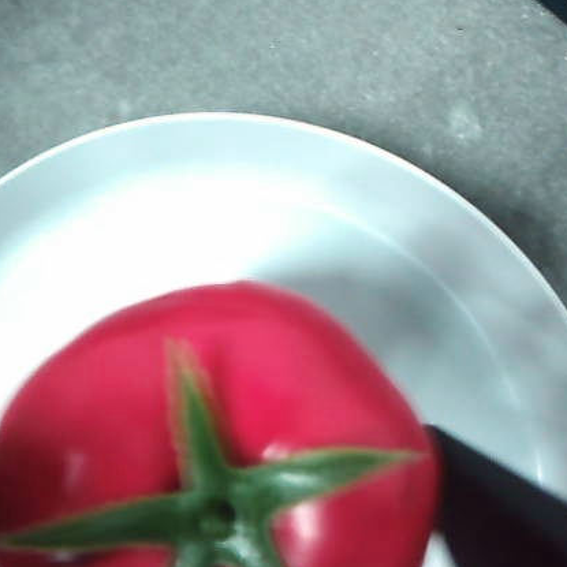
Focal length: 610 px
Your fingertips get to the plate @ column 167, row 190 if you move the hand 1.0 cm to the left, 4.0 cm up and 5.6 cm forward.
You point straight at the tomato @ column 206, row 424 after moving 0.1 cm to the left and 2.3 cm up.
